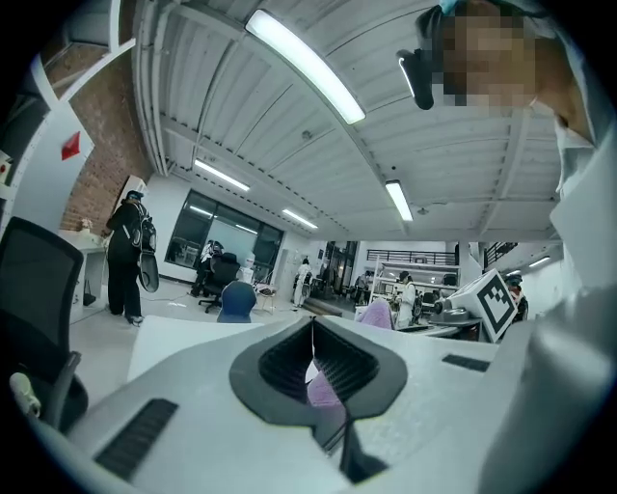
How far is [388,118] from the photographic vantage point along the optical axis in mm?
1214

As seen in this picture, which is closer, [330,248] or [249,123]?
[249,123]

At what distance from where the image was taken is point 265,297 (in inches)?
130.54

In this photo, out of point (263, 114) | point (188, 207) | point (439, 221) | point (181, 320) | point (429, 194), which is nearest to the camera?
point (181, 320)

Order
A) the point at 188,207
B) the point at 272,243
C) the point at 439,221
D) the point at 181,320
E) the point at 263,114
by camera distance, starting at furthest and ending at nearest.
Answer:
the point at 272,243
the point at 188,207
the point at 439,221
the point at 263,114
the point at 181,320

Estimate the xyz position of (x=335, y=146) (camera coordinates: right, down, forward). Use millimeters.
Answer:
(375, -1435, 1867)

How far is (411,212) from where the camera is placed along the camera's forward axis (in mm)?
2342

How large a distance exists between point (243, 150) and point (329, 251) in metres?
4.05

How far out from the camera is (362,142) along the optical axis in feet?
5.41

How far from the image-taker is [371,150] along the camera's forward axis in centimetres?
173.2

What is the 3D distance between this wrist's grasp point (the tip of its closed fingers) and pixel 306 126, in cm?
224.9

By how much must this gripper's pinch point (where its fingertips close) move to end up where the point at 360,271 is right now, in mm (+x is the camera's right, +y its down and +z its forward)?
(1926, 967, 5214)

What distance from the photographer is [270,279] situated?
15.625ft

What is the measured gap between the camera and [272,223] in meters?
4.89

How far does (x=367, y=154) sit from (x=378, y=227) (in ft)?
8.72

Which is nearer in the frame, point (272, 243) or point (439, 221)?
point (439, 221)

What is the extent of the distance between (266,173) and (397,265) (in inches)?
152.92

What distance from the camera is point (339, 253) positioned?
5439 mm

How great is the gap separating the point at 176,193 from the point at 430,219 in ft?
21.85

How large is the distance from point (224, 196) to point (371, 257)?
5.61m

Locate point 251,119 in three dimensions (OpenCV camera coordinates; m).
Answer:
(-0.826, -1.792, 1.614)

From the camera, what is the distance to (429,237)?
3.41 metres

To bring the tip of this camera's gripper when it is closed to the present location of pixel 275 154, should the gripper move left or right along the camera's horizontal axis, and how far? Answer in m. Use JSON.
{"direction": "left", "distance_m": 0.603}

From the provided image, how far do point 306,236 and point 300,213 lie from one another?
3.628 ft

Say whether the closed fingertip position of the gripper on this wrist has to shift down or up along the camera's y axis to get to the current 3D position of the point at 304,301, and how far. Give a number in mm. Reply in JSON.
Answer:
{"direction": "down", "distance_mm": 1910}

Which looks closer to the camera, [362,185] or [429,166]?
[429,166]

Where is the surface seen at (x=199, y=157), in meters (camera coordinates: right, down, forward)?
(-2.497, -1.979, 2.552)
